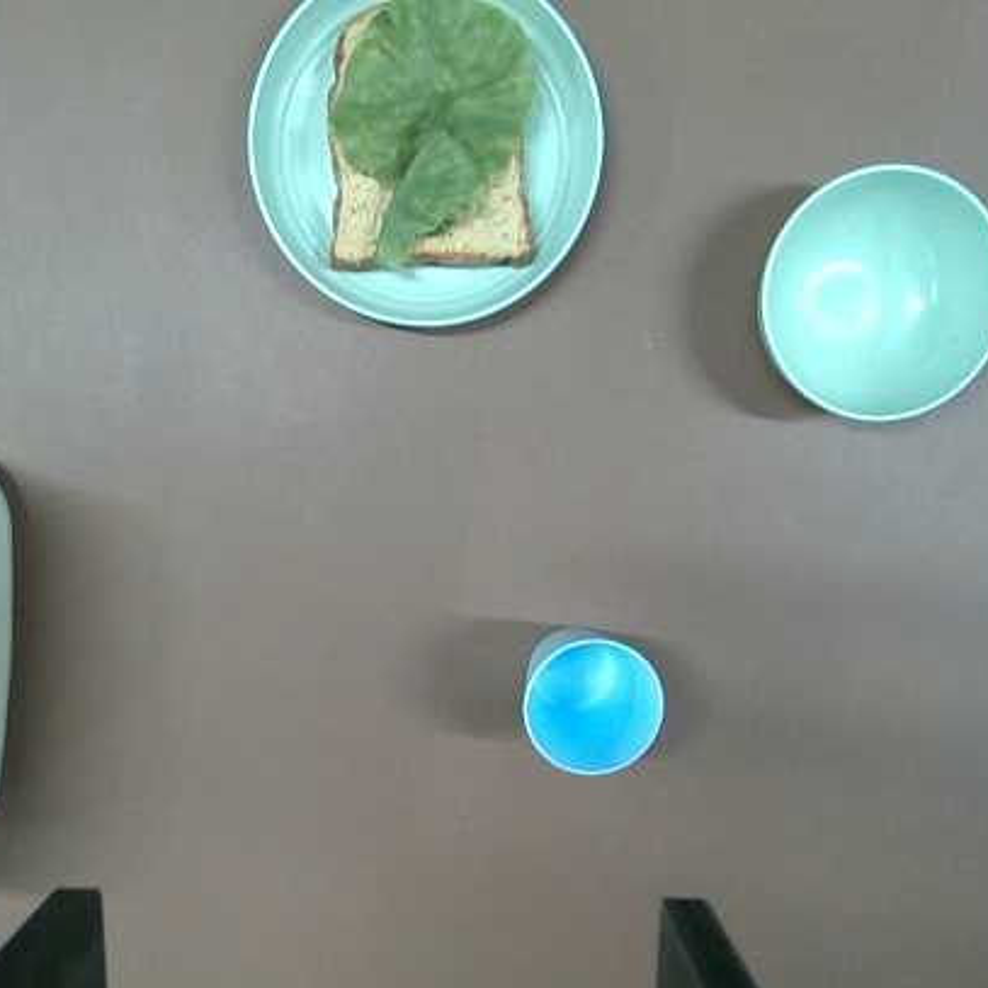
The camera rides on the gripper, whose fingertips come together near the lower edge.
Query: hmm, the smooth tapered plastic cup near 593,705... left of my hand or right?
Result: Right
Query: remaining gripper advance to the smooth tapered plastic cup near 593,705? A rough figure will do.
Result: 41cm
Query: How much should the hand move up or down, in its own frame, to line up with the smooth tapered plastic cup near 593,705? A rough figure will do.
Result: Down: 4cm
